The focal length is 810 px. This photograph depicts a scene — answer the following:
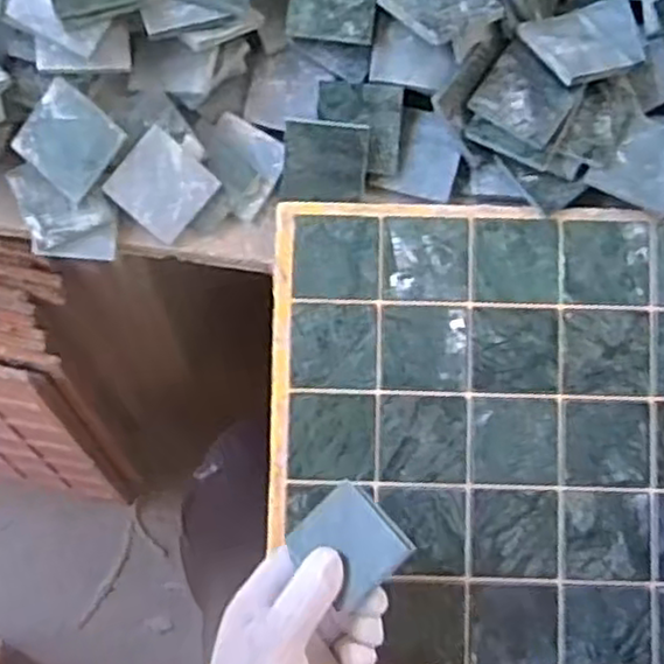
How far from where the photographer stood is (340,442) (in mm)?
462

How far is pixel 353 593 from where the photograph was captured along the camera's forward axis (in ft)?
1.247

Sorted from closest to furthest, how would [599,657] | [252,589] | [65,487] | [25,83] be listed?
[252,589], [599,657], [25,83], [65,487]

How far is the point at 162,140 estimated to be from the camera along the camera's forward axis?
479 mm

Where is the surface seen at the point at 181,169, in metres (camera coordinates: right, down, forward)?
(-0.087, -0.093, 0.482)

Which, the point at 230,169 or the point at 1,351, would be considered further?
the point at 1,351

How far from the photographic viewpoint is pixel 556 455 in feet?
1.497

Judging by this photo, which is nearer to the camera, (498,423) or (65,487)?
(498,423)

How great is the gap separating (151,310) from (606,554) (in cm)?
58.8

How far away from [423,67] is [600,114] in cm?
10.4

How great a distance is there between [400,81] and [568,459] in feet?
0.779

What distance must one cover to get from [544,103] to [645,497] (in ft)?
0.752

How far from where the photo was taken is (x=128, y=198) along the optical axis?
0.486 meters

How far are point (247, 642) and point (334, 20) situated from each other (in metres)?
0.336

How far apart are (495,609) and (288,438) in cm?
15.2

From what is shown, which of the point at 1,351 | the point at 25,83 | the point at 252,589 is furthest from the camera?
the point at 1,351

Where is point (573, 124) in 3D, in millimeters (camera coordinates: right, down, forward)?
(137, -117, 467)

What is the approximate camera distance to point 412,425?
18.13 inches

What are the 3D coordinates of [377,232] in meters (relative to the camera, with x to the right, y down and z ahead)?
(0.027, -0.057, 0.481)

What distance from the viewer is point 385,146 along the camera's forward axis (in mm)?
486

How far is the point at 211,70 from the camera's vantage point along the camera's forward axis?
0.484m

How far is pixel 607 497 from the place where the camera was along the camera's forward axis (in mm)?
451
